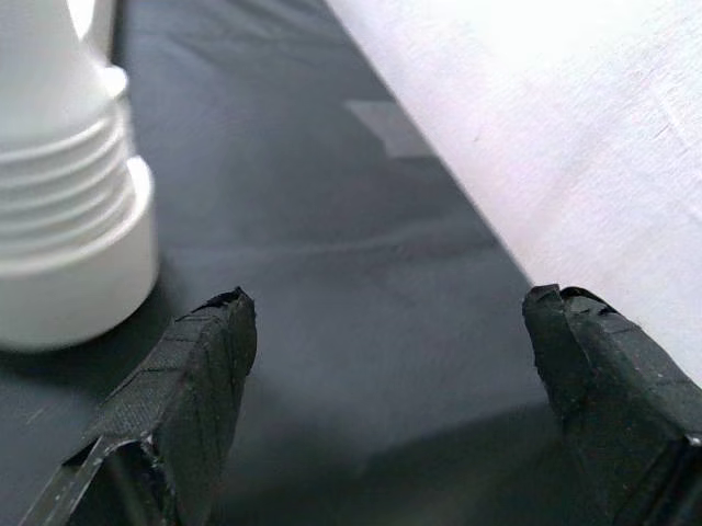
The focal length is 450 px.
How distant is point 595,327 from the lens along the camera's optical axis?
0.078 meters

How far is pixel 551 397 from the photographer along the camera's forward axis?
0.090 m

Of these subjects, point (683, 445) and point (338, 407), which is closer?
point (683, 445)

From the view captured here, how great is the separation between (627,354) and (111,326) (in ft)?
0.586

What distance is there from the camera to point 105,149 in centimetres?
13.6

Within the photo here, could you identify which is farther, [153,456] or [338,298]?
[338,298]

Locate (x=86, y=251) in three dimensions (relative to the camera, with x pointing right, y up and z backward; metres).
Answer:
(-0.088, 0.003, -0.148)

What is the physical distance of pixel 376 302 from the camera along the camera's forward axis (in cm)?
24.8

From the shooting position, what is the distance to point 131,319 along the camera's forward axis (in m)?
0.190

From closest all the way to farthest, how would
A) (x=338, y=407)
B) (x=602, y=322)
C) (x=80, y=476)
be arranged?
(x=80, y=476), (x=602, y=322), (x=338, y=407)

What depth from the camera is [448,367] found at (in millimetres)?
228

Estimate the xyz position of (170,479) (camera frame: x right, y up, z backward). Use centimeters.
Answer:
(-2.5, -3.1, -6.2)

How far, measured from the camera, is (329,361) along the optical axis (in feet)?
0.704

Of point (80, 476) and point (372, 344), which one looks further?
point (372, 344)

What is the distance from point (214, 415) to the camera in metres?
0.076

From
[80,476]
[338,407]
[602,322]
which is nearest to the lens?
[80,476]

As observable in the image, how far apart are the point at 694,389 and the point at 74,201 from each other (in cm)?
15.7

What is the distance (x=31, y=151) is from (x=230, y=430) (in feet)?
0.304

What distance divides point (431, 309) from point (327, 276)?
62 mm

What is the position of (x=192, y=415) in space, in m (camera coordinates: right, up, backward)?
(-0.024, -0.024, -0.068)

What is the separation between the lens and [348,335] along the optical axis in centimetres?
22.7

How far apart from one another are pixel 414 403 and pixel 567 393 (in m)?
0.135
